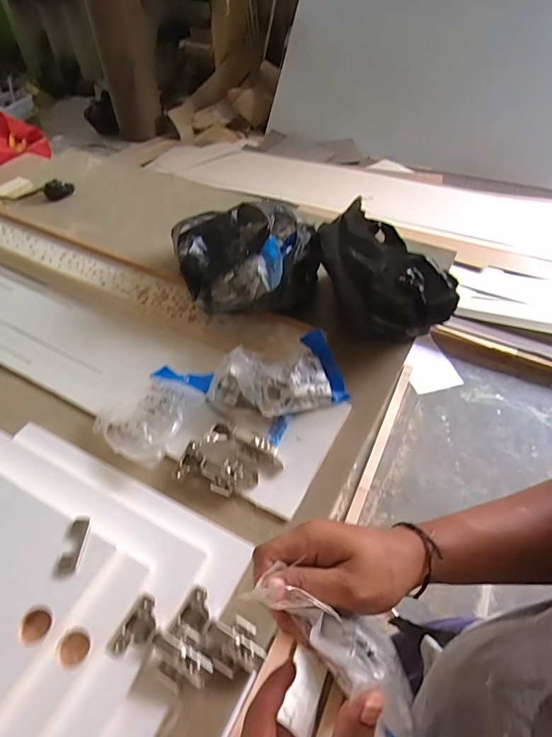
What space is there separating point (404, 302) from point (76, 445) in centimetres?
57.6

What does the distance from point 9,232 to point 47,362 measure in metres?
0.458

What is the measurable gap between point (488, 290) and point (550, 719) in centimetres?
209.6

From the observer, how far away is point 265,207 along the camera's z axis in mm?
856

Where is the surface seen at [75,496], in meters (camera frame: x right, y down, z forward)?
(-0.265, 0.169, 0.569)

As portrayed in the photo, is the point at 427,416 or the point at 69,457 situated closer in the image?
the point at 69,457

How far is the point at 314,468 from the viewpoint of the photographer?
0.639 metres

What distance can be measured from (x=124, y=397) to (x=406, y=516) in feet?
3.513

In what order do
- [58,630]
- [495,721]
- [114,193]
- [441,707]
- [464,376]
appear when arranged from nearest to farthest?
[495,721]
[441,707]
[58,630]
[114,193]
[464,376]

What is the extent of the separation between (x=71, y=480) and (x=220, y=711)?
33.9 centimetres

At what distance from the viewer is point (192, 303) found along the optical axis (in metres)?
0.860

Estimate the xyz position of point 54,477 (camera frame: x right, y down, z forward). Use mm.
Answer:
(-303, 150, 591)

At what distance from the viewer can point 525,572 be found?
34.5 cm

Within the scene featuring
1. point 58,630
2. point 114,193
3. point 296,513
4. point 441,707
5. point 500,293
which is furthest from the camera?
point 500,293

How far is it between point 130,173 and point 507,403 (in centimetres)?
159.1

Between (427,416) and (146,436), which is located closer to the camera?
(146,436)

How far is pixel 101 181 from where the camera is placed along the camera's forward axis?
1.193 m

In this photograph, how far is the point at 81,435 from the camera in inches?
26.72

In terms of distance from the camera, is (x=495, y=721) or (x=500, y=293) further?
(x=500, y=293)

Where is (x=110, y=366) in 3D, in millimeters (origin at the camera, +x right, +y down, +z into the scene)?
(-300, -3, 783)

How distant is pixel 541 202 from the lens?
93.70 inches

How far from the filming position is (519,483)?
149.2cm

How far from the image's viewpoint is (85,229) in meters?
1.062
